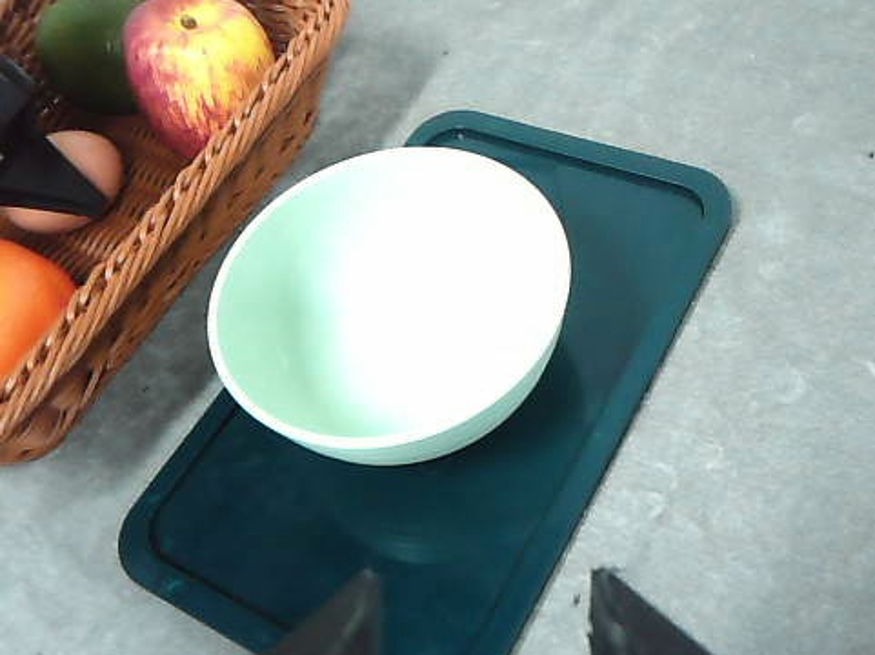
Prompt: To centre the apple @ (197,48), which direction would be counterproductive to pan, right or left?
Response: right

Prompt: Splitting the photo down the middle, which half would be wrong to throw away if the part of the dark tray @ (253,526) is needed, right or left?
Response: left

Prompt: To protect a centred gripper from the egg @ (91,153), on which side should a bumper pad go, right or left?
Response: left

